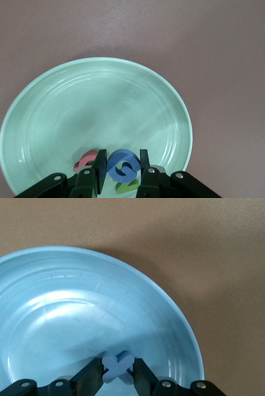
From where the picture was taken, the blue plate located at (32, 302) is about 6 in away.
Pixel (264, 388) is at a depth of 6 in.
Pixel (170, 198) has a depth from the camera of 6 in.
